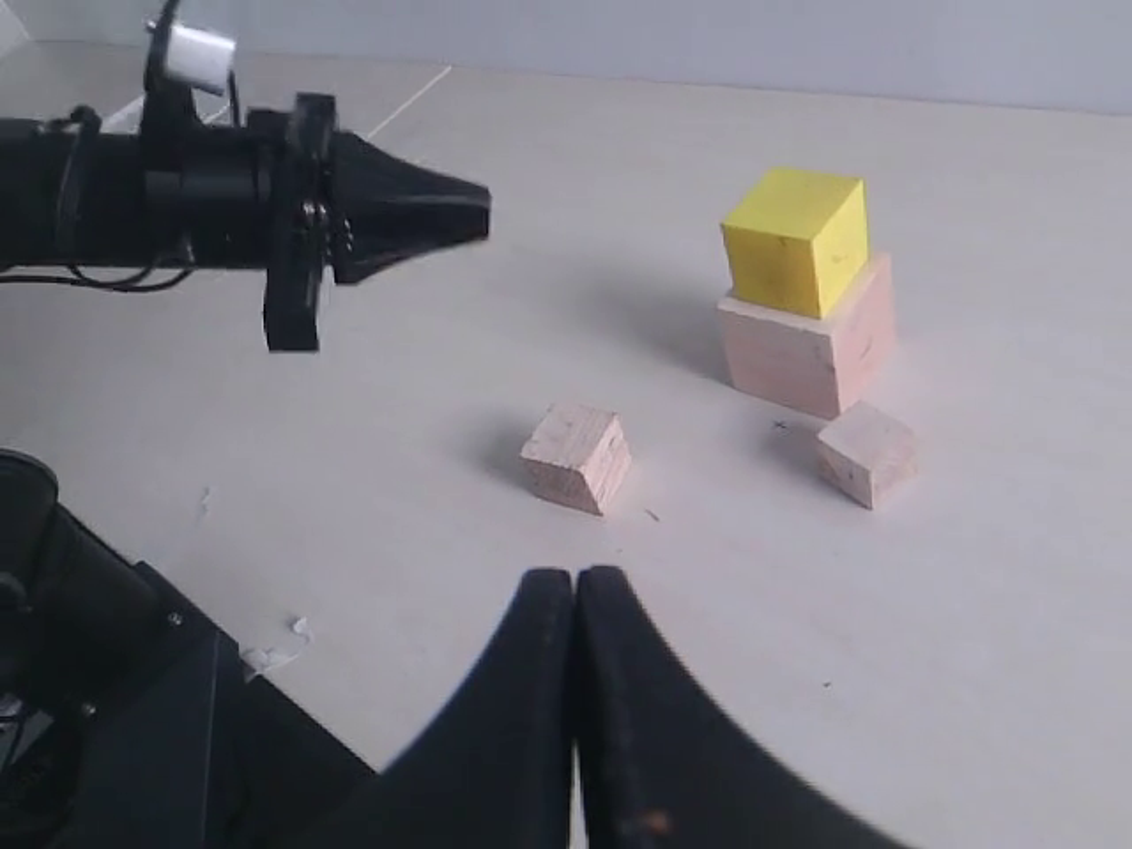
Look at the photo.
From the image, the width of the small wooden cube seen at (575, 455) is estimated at 7.0cm.
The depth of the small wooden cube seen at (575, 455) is 55.2cm.
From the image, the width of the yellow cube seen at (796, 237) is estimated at 9.1cm.
